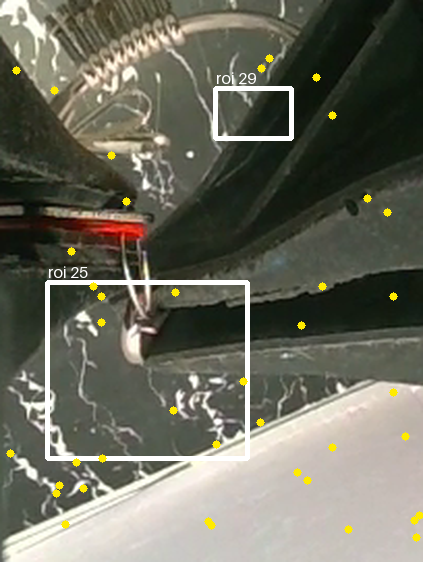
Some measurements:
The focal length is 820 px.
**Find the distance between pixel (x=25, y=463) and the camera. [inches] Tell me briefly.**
Looks like 26.8 inches.

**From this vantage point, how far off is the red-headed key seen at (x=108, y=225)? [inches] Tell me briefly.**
Estimated at 5.3 inches.

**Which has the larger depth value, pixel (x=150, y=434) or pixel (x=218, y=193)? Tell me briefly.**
Pixel (x=150, y=434) is further away.

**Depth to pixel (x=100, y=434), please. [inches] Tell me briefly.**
Estimated at 26.9 inches.

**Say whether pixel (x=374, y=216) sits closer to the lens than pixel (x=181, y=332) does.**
Yes

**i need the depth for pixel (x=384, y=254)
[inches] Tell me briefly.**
That's 4.5 inches.

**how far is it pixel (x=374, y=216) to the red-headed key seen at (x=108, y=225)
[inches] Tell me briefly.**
It's about 1.8 inches.

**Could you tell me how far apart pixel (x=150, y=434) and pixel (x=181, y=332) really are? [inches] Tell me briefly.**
I get 21.9 inches.

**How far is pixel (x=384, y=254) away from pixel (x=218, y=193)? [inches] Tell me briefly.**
Best guess: 2.0 inches.

